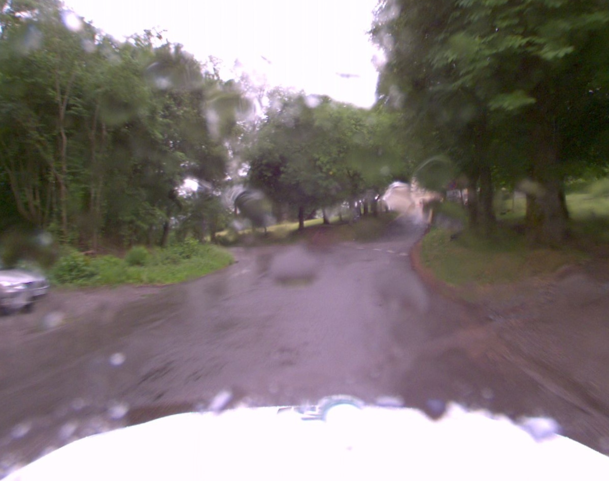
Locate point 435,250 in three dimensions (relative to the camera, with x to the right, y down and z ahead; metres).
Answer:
(5.12, 0.38, 19.24)

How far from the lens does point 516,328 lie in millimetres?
6839

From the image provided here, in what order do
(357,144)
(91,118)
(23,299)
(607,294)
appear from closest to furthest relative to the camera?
(607,294), (23,299), (91,118), (357,144)

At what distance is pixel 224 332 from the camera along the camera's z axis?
7.66 metres

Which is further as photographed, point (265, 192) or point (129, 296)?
point (265, 192)

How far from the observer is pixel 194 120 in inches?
1299

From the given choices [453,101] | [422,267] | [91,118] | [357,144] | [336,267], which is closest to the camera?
[453,101]

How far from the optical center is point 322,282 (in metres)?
13.5

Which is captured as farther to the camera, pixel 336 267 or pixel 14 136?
pixel 14 136

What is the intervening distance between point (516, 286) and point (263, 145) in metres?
37.8

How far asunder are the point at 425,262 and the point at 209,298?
8225 millimetres

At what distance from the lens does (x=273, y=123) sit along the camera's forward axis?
154 feet

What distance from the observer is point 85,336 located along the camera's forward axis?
328 inches

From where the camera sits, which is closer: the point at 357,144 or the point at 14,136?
the point at 14,136

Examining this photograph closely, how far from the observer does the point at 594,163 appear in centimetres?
2994

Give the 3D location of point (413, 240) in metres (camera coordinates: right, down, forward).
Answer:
(7.99, -0.01, 35.86)

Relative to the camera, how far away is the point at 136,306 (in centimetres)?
1160

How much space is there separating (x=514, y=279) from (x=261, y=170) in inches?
1477

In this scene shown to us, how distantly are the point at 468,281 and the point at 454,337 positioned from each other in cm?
478

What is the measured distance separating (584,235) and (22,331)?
17.2 m

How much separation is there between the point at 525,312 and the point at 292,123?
4321cm

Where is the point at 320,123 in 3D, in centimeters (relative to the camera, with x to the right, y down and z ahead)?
(155, -1093, 4599)

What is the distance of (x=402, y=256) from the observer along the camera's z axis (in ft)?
71.6
